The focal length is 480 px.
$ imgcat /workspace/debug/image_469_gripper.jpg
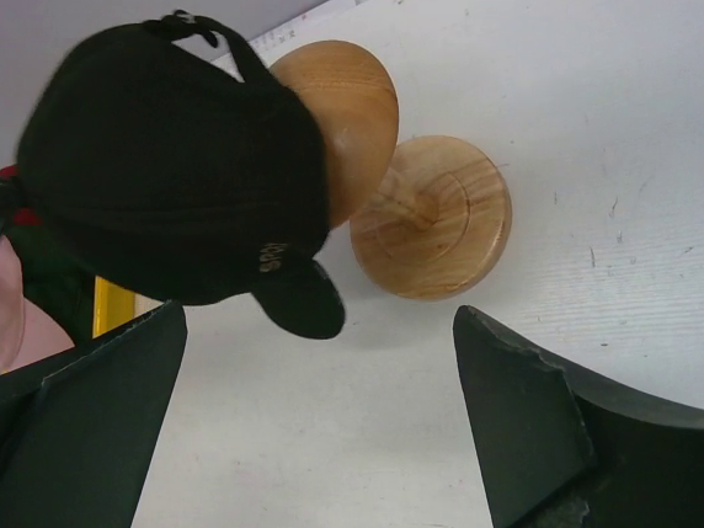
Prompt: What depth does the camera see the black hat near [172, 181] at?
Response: Around 211 mm

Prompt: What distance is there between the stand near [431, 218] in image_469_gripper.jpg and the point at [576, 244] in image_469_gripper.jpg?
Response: Around 121 mm

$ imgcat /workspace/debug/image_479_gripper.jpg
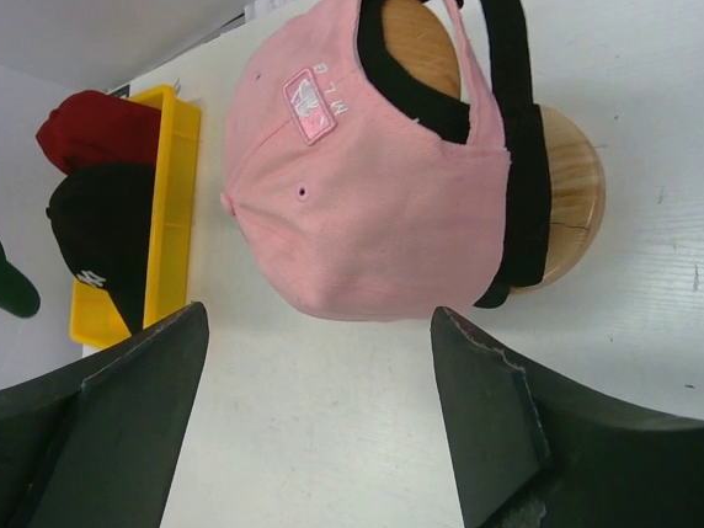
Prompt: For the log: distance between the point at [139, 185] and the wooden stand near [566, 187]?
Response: Around 536 mm

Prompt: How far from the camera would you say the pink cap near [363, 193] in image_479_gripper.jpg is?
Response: Around 201 mm

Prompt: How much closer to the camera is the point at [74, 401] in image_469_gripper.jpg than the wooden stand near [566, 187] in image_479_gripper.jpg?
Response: 265 mm

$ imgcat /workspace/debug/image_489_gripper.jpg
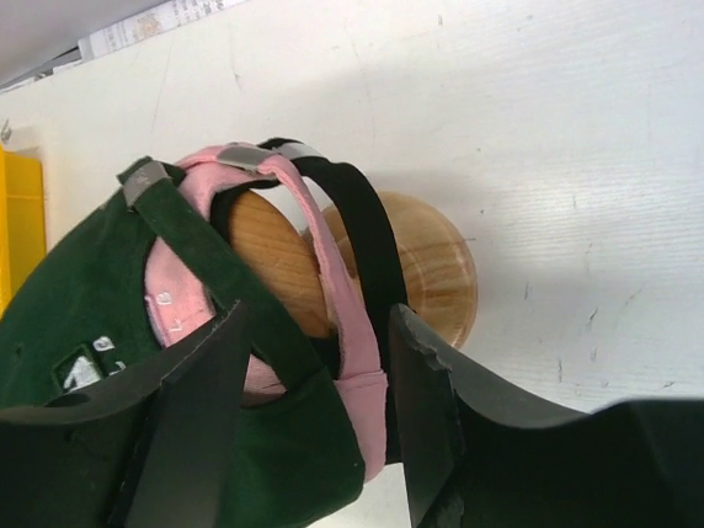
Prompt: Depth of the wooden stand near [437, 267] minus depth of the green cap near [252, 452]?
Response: Around 191 mm

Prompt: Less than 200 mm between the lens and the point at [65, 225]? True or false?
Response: False

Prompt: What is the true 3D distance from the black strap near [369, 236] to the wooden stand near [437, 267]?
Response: Around 177 mm

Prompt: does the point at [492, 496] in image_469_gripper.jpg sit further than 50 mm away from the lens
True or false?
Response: True

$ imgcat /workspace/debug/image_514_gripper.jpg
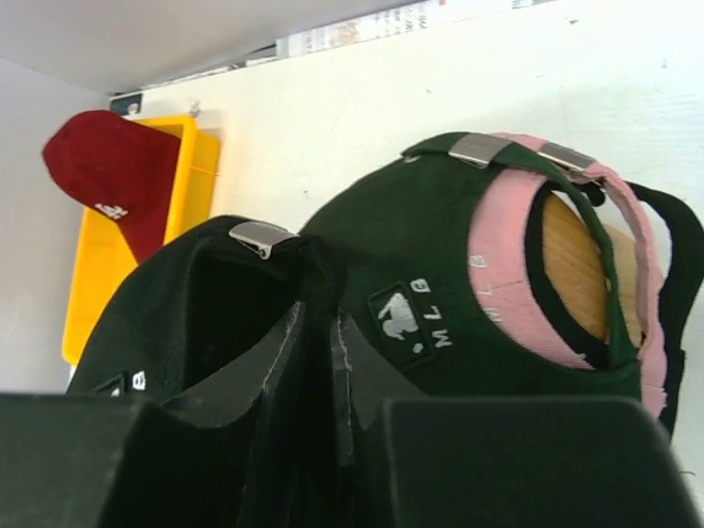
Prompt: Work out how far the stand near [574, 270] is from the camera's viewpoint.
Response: Around 178 mm

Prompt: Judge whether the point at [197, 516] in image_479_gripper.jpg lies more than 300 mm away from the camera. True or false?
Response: True

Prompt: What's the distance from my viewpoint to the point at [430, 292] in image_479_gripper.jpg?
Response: Around 227 mm

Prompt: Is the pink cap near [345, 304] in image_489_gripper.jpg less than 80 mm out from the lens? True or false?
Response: False

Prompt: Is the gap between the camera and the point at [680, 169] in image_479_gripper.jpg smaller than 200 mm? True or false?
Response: False

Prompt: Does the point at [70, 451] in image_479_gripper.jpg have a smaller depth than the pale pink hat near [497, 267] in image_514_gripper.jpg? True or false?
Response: True

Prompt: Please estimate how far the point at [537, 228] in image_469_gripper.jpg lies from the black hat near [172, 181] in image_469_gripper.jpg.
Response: Around 315 mm

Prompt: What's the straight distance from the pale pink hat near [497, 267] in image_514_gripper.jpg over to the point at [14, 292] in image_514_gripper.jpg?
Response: Around 892 mm

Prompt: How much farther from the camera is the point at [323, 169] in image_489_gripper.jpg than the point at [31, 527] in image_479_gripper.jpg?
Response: 125 mm

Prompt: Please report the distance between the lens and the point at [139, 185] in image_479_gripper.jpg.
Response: Around 646 mm

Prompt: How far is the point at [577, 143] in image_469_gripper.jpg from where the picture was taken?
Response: Around 409 mm

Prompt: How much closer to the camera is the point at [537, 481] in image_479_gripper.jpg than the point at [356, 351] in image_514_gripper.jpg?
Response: 42 mm

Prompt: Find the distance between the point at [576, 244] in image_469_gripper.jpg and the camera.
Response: Around 399 mm

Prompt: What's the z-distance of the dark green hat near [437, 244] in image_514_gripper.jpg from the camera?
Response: Around 183 mm

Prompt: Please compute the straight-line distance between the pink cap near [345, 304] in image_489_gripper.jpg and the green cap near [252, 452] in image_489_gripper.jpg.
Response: Around 62 mm

